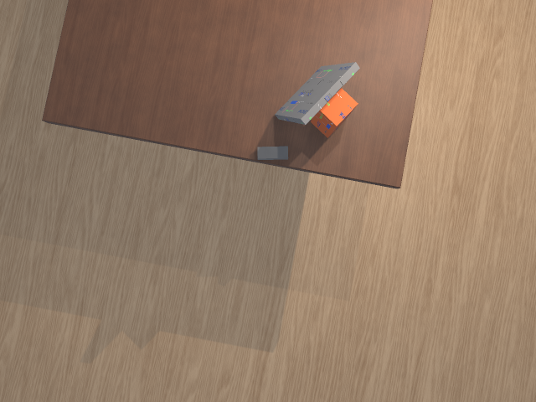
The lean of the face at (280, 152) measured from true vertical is 90 deg.
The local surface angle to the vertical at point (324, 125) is 0 deg.
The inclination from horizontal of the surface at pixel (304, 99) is 63 deg.
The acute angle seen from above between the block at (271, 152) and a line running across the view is 1 deg.
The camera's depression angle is 87 deg.
